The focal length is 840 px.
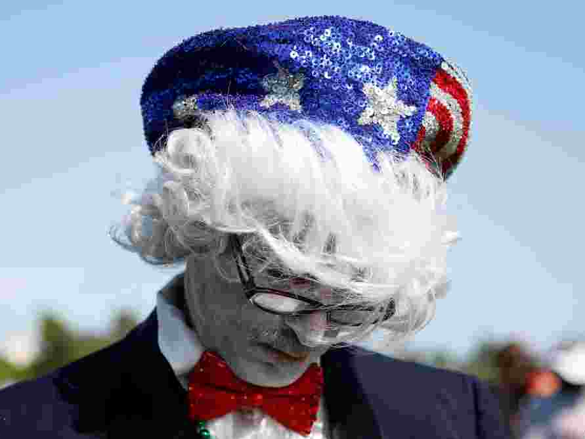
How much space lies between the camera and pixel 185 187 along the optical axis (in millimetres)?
1905

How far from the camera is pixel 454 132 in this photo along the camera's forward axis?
197 centimetres

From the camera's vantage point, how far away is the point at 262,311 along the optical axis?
75.3 inches

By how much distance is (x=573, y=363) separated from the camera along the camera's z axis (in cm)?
590

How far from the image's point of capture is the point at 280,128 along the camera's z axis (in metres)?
1.79

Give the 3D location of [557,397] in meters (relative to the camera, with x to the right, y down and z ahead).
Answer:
(1.86, 1.25, 5.95)

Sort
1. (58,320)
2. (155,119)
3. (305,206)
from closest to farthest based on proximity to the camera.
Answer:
1. (305,206)
2. (155,119)
3. (58,320)

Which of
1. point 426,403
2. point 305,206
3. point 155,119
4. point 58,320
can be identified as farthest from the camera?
point 58,320

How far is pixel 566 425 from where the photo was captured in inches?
211

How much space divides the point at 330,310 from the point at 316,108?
17.6 inches

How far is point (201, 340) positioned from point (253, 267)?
0.38 meters

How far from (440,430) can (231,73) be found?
1148mm

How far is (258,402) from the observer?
210 centimetres

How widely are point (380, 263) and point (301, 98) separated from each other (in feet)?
1.30

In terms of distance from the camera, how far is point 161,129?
2.04 m

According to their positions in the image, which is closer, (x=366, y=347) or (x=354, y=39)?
(x=354, y=39)

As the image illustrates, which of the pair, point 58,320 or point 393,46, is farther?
point 58,320

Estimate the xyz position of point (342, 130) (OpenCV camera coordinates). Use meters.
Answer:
(0.11, -0.19, 1.81)

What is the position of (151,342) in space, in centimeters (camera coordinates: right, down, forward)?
(-37, 32, 219)

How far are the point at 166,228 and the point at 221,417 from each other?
500mm

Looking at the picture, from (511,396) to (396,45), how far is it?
22.6 ft

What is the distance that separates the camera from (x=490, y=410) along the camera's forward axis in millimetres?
2511

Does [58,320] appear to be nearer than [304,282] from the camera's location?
No
